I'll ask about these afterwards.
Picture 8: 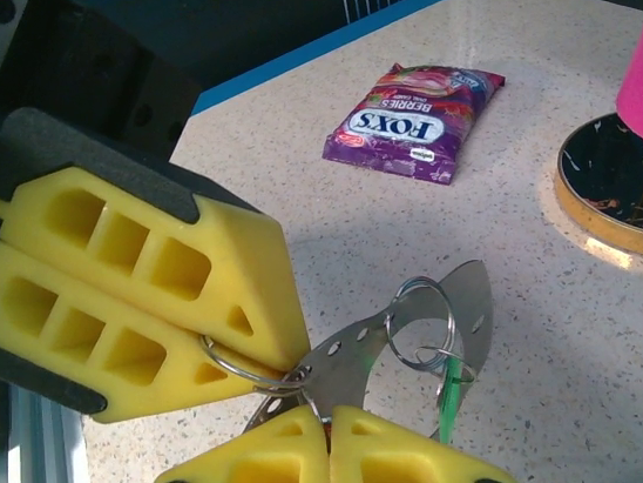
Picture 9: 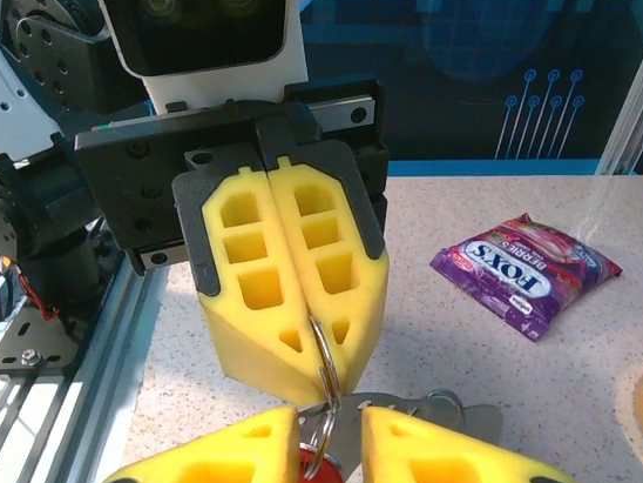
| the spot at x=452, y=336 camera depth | 42.4 cm |
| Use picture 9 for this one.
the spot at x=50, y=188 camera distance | 35.4 cm |
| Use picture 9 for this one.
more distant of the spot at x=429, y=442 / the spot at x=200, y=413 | The spot at x=200, y=413 |
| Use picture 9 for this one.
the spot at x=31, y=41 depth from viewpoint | 23.3 cm |
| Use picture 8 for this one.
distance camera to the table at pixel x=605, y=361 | 27.5 cm |
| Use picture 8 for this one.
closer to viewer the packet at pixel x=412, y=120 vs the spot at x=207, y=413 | The spot at x=207, y=413 |
